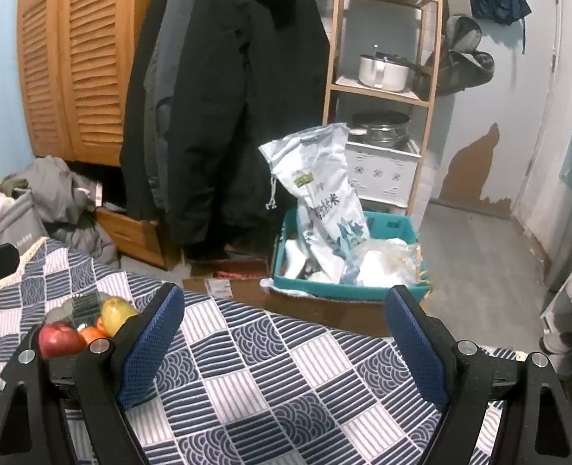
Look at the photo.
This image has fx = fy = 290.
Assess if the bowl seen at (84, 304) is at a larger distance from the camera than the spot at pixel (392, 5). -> no
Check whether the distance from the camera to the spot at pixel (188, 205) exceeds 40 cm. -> yes
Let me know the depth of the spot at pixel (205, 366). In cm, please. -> 37.9 cm from the camera.
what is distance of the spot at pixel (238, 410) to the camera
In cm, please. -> Roughly 34.6 cm from the viewpoint.
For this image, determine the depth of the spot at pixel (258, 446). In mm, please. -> 309 mm or so.
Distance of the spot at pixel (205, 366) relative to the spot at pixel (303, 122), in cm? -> Looks like 59.0 cm.
